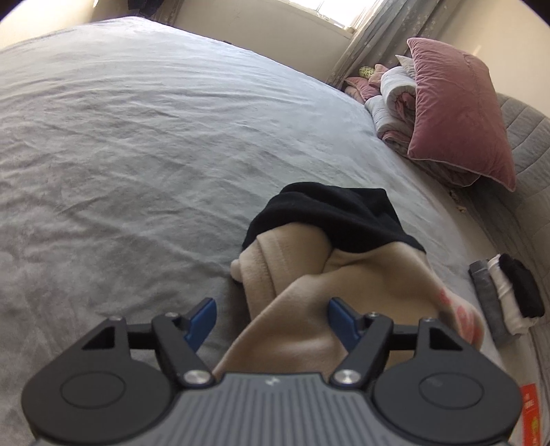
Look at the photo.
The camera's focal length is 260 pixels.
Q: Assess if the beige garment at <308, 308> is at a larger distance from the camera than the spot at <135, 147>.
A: nope
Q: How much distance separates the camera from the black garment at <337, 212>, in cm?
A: 18.9 cm from the camera.
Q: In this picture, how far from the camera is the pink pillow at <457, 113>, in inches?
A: Around 22.7 in.
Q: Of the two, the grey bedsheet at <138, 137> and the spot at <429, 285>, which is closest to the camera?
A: I'd say the spot at <429, 285>.
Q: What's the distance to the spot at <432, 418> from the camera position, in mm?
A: 41 mm from the camera.
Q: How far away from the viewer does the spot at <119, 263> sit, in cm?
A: Its depth is about 16.9 cm.
